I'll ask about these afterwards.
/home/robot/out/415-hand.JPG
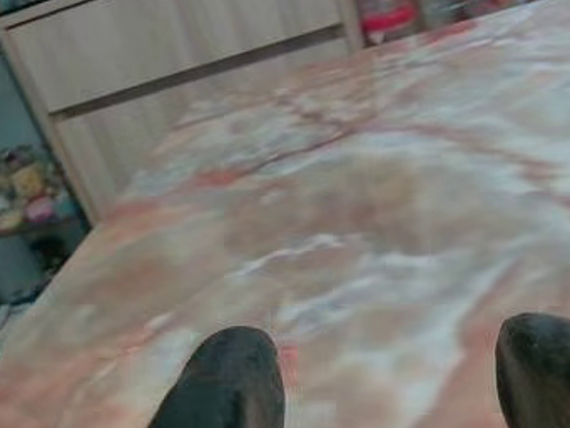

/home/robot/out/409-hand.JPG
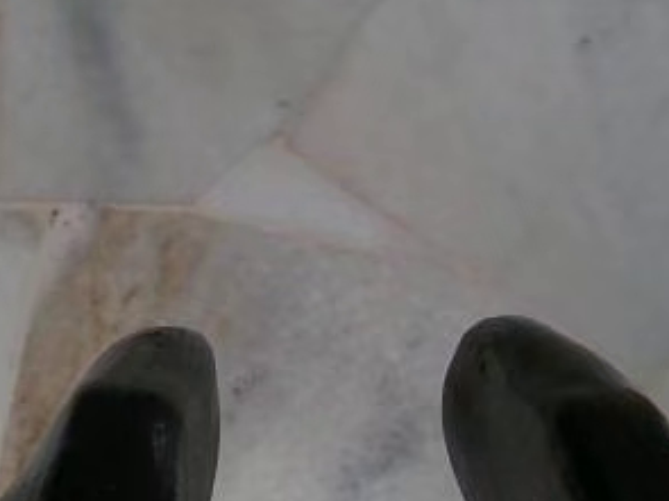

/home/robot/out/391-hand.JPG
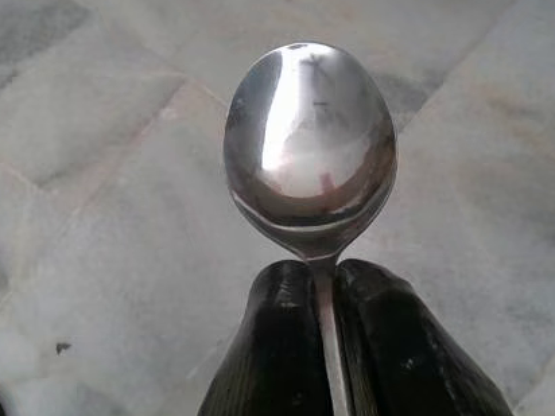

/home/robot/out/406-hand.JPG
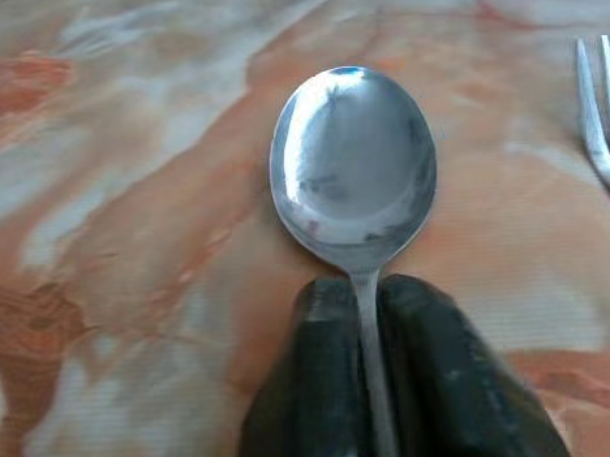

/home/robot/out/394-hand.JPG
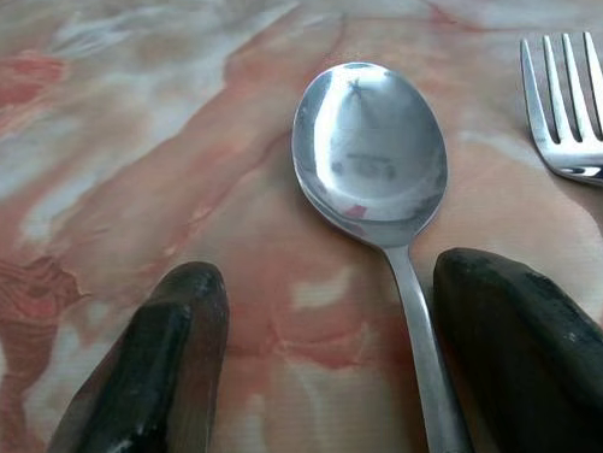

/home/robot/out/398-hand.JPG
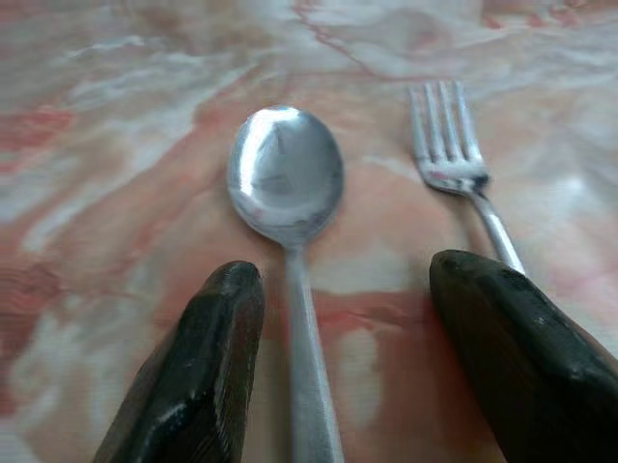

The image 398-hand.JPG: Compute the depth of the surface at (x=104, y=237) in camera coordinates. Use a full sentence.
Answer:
The distance between the lens and the surface at (x=104, y=237) is 13.9 cm.
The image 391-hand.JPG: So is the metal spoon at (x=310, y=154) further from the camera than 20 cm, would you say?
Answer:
Nope
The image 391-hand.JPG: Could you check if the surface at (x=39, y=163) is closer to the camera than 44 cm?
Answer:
Nope
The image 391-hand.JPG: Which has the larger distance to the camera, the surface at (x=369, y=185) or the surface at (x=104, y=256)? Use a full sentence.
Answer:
Given the surface at (x=369, y=185) and the surface at (x=104, y=256), the farther one from the lens is the surface at (x=104, y=256).
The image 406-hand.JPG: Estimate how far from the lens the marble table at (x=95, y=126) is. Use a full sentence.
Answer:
Along the camera's viewing axis, the marble table at (x=95, y=126) is 17.2 cm out.
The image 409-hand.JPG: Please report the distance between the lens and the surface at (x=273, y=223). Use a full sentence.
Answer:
Measured from the camera, the surface at (x=273, y=223) is 71.1 cm away.
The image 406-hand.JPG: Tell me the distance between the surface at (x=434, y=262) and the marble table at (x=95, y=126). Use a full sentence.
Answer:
The segment joining the surface at (x=434, y=262) and the marble table at (x=95, y=126) has a length of 11.8 cm.
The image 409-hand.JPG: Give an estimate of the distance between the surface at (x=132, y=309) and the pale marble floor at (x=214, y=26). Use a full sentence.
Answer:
In the real scene, the surface at (x=132, y=309) and the pale marble floor at (x=214, y=26) are separated by 23.4 cm, point to point.
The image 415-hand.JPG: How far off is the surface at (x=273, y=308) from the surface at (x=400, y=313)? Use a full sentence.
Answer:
The real-world distance between the surface at (x=400, y=313) and the surface at (x=273, y=308) is approximately 6.9 cm.
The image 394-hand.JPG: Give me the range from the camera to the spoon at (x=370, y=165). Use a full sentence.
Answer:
The spoon at (x=370, y=165) sits 12.8 cm from the camera.
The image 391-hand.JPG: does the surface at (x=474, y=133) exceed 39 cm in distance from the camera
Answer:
Yep
